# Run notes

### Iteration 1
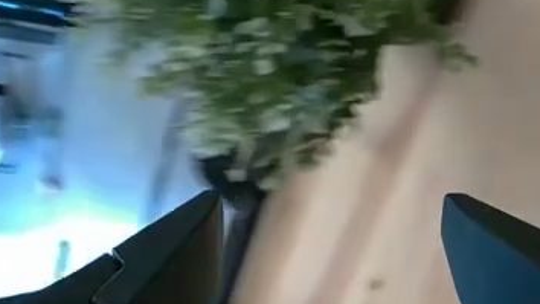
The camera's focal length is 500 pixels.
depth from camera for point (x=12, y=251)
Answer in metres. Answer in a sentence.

I'd say 3.3 meters.


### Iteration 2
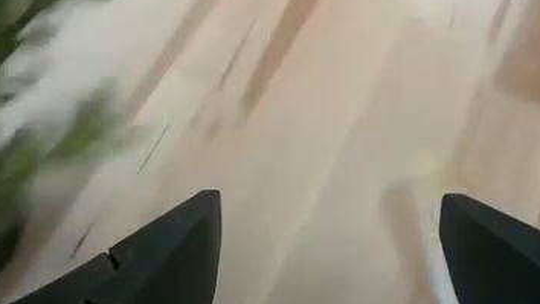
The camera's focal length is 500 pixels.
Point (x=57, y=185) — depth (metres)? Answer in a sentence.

I'd say 0.2 meters.

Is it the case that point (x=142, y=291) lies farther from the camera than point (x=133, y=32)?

no

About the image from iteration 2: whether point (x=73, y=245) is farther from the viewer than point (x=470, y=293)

yes

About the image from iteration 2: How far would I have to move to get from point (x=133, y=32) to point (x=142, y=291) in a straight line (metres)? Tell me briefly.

Just about 0.2 meters.


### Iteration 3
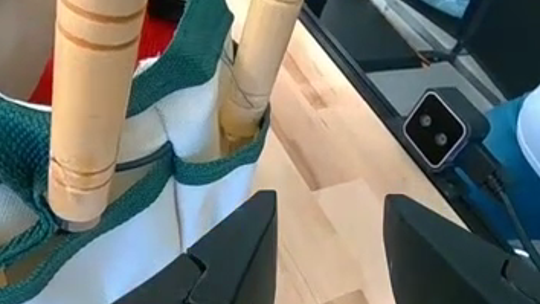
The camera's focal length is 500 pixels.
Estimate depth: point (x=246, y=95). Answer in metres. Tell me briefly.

0.2 meters.


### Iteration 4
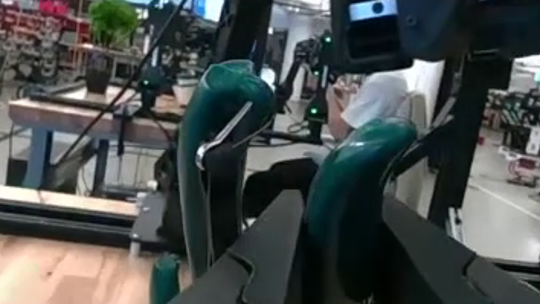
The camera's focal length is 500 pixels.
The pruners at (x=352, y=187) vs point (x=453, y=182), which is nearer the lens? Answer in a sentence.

The pruners at (x=352, y=187) are nearer.

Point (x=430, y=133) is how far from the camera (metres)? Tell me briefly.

About 0.7 meters from the camera.

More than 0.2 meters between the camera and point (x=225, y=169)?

no


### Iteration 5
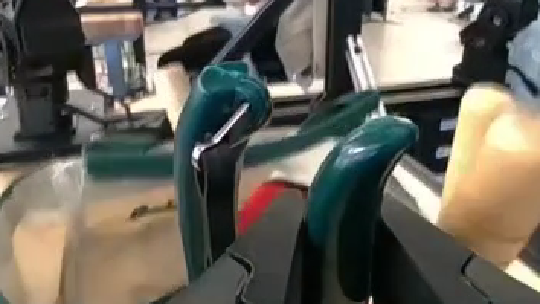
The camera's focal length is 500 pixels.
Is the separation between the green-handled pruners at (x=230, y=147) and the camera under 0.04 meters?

no

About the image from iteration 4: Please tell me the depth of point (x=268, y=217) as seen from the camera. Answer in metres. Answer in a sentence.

It's roughly 0.1 meters from the lens.

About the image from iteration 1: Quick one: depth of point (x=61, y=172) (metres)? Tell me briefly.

About 2.8 meters from the camera.

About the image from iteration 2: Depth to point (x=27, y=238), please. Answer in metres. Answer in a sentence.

Its depth is about 0.2 meters.

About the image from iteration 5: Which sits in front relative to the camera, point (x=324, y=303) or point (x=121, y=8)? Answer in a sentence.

Point (x=324, y=303) is closer.

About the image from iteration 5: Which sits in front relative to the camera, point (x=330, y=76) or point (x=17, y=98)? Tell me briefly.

Point (x=17, y=98).

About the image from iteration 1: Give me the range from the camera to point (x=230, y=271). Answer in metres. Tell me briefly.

About 0.4 meters.

